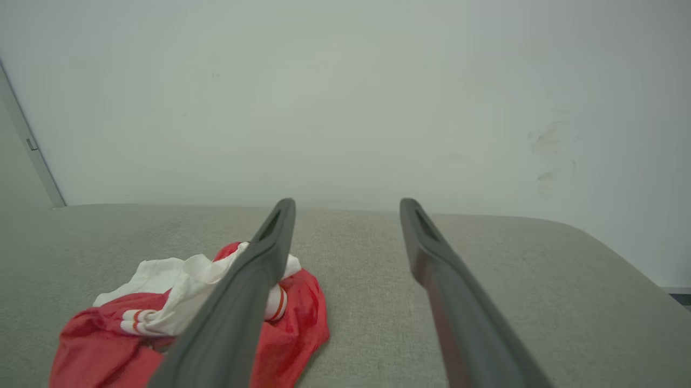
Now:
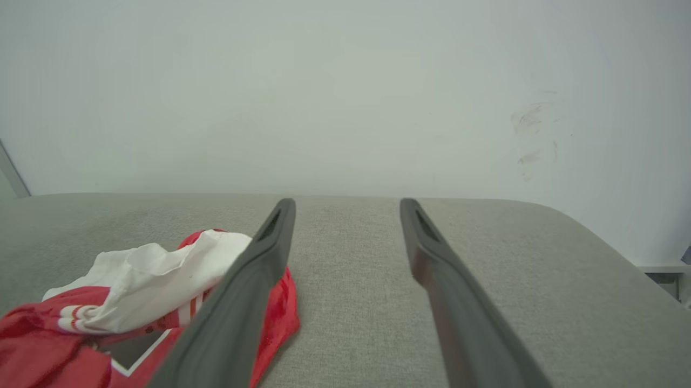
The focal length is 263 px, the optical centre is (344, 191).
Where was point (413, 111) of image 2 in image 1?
[432, 130]
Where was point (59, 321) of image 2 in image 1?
[122, 323]
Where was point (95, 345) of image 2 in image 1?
[150, 346]
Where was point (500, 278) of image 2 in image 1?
[521, 296]
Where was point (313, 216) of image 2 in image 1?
[337, 230]
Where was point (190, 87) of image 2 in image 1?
[220, 106]
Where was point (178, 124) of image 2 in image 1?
[208, 141]
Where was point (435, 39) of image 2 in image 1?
[453, 62]
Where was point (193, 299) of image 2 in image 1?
hidden
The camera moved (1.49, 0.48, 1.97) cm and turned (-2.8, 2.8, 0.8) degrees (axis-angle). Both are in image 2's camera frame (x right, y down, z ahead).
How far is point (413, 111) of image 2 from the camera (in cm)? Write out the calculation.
Match in image 1: (432, 130)
Lens distortion: small
Without the rotation = (432, 130) rotated by (2.8, -2.8, -0.8) degrees = (418, 116)
Parallax in x = 418 - 413 = 5 px, too small to triangulate
Depth ≈ 57.3 cm
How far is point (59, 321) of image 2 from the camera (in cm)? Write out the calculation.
Match in image 1: (122, 323)
Lens distortion: too large to triangulate
Depth ≈ 14.8 cm
